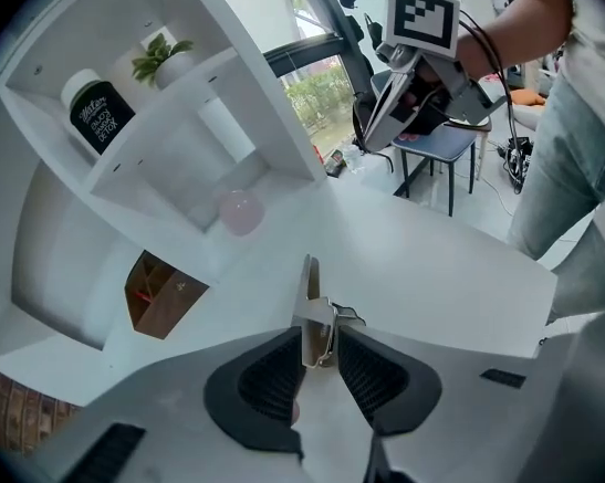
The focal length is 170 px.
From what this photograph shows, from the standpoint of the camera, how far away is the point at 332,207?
0.785ft

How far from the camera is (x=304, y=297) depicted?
161mm

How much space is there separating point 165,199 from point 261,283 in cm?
33.8

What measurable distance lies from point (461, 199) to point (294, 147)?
1.359m

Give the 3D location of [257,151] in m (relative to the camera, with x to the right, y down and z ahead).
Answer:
(-0.124, -0.240, 0.416)

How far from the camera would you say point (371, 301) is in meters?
0.141

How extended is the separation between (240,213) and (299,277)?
0.507 feet

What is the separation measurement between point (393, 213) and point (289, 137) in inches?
7.53

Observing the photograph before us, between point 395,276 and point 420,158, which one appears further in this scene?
point 420,158

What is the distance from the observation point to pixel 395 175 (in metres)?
0.986

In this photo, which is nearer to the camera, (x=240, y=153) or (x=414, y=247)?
(x=414, y=247)

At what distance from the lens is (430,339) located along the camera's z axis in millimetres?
97

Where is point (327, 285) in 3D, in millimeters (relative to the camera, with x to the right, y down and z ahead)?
(27, 47, 172)

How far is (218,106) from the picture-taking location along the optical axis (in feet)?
1.208

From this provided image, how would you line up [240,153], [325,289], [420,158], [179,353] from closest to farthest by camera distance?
[325,289], [179,353], [240,153], [420,158]

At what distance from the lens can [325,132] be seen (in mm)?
1267

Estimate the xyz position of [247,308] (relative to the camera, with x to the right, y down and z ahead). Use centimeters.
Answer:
(-7.5, 9.0, 21.0)

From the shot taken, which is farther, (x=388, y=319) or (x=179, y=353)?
(x=179, y=353)

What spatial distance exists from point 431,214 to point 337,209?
0.122 metres

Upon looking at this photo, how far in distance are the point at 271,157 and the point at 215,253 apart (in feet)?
0.828

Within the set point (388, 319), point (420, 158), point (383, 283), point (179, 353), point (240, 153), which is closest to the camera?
point (388, 319)

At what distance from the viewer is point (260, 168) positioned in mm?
440

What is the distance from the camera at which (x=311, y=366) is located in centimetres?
11.5
